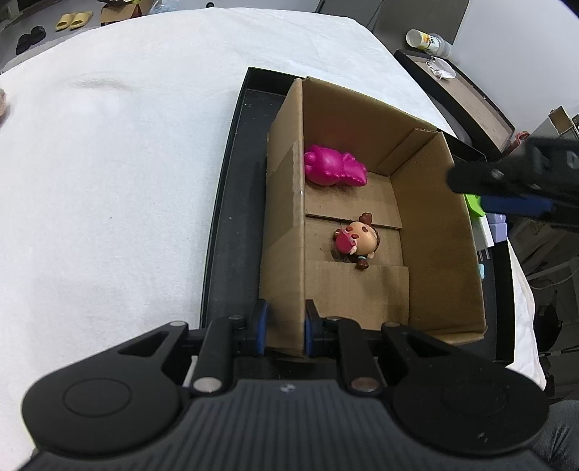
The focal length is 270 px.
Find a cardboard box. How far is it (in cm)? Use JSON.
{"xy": [421, 280], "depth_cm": 23.0}
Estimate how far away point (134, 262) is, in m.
0.197
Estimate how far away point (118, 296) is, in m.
0.183
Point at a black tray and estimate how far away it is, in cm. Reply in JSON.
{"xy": [234, 250], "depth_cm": 22.3}
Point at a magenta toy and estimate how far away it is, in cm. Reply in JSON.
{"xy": [326, 167], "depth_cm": 23.0}
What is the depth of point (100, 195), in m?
0.207
